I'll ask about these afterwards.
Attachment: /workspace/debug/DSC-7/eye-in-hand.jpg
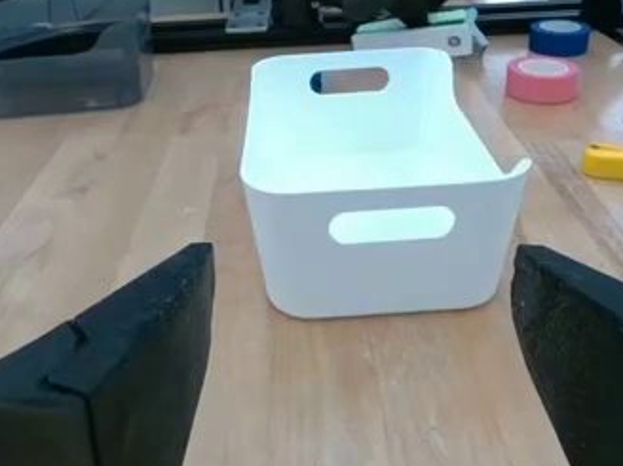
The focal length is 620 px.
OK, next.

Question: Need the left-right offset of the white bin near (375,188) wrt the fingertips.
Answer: 2.2cm to the right

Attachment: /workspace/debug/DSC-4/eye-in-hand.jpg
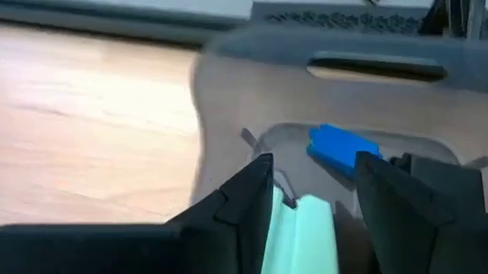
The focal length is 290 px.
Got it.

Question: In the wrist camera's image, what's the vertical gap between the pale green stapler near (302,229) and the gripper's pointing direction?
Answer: 3.9cm down

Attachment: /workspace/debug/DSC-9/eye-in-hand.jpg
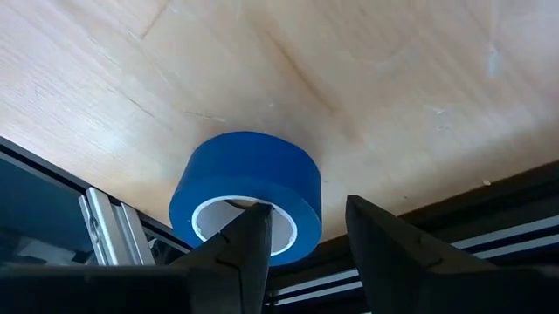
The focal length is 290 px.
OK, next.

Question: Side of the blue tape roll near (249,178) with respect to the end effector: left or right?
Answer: left

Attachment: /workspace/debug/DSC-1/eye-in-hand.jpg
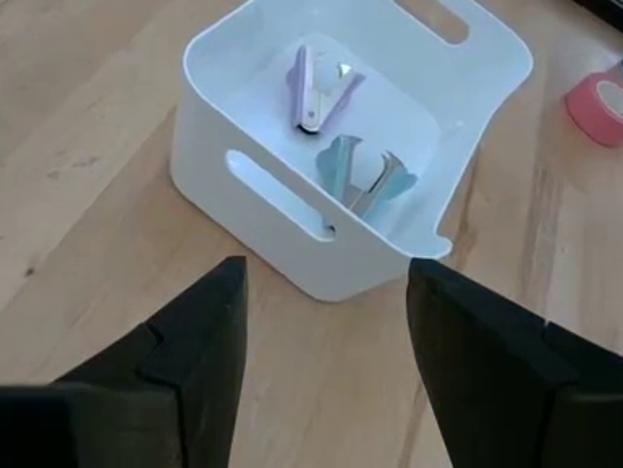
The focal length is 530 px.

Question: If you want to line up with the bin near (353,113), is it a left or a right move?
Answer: right

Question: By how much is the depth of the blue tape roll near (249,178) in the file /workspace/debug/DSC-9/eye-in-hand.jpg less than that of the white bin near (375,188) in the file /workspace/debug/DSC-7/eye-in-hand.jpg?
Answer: 18.7cm

